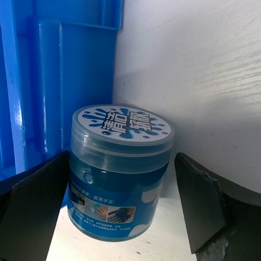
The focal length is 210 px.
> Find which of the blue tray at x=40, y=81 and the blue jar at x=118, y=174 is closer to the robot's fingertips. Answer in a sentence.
That's the blue jar.
